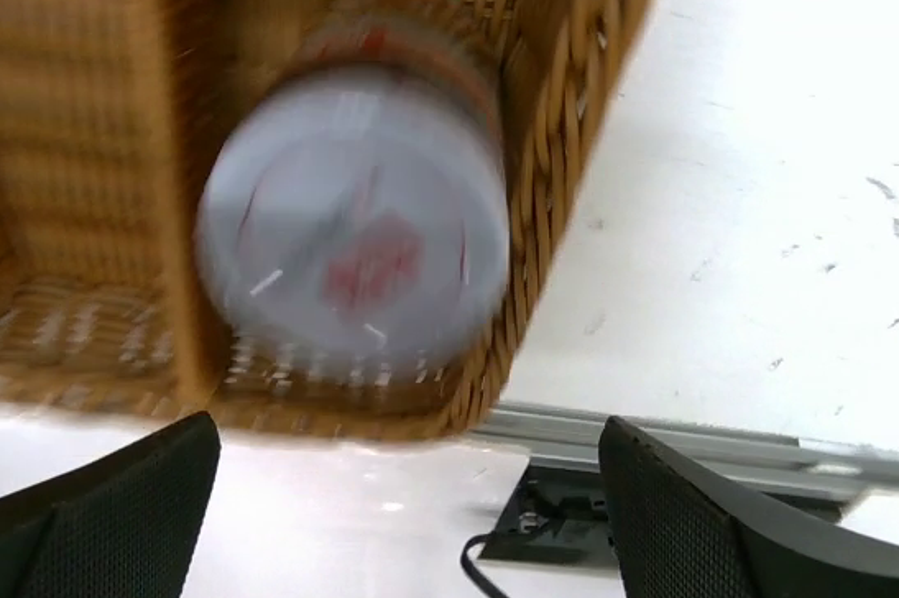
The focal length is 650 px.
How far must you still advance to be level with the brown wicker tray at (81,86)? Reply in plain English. Around 4.3 inches forward.
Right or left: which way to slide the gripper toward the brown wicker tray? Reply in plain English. Left, no doubt.
